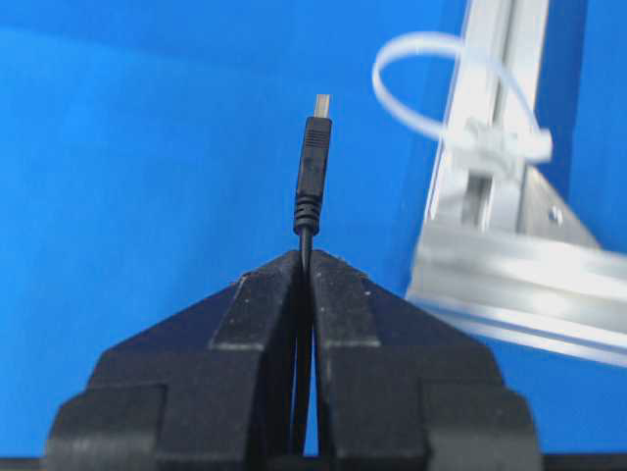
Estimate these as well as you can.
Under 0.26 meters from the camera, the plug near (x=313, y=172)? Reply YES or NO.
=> YES
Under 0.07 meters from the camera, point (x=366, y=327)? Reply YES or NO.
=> NO
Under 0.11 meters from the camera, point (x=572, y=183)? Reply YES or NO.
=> NO
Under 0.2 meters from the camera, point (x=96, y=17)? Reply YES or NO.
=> NO
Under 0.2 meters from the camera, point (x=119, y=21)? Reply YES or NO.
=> NO
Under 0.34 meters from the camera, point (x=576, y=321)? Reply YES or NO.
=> YES
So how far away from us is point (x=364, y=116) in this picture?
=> 0.260 meters
